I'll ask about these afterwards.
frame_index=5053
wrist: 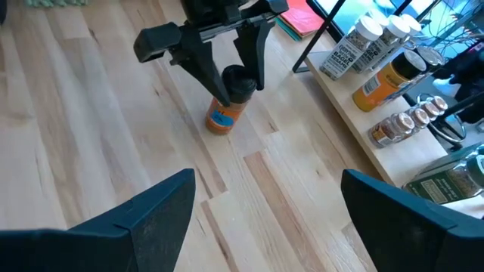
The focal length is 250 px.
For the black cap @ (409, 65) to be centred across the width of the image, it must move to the left.
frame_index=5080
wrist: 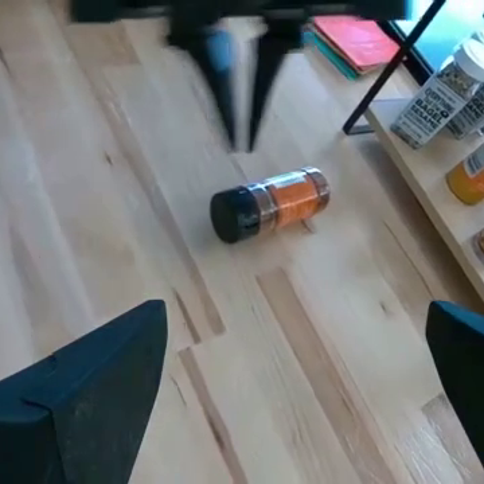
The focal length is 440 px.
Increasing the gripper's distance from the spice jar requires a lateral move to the right.
